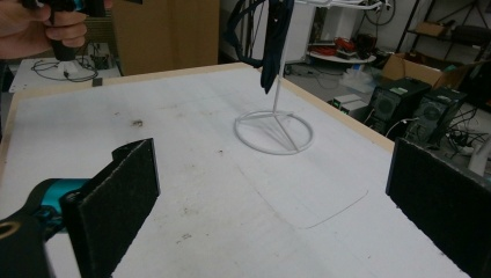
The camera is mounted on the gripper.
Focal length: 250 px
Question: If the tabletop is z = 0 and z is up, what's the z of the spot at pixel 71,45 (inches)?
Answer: 5.0 inches

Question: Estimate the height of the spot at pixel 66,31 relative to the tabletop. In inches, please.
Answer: 5.7 inches

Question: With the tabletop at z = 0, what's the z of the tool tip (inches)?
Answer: 6.4 inches

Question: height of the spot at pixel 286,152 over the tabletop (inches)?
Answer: 0.0 inches

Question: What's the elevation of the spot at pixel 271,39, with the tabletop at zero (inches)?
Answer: 6.4 inches

